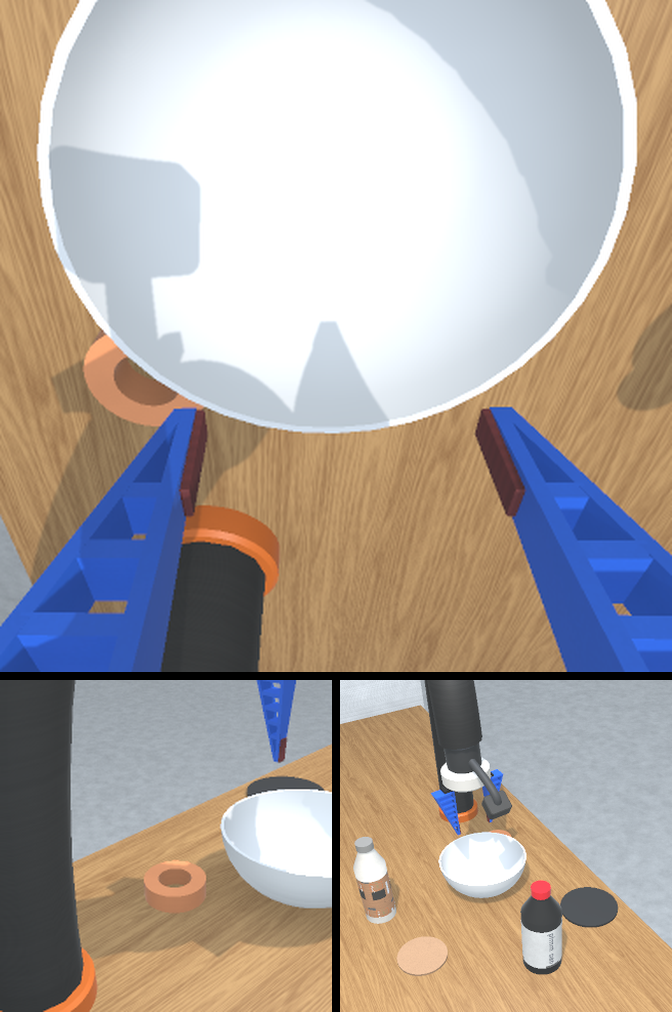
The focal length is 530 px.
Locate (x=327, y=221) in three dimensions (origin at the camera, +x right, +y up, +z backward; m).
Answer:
(-0.005, 0.047, -0.216)

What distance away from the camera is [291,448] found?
0.978 ft

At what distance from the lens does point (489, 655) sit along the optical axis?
441 millimetres

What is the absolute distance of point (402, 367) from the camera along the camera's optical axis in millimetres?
210

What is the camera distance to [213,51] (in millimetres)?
168

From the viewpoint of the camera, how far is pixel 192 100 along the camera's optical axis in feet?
0.584

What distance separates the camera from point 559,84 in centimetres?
15.5

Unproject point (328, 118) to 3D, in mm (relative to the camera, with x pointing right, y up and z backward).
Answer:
(-4, 80, -192)

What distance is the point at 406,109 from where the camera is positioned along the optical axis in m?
0.192

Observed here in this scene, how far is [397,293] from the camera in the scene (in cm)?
22.1

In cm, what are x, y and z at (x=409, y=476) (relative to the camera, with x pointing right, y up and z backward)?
(4.1, -8.1, -31.4)

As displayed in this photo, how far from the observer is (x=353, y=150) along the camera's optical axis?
0.654 ft

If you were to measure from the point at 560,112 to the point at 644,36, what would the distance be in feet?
0.187
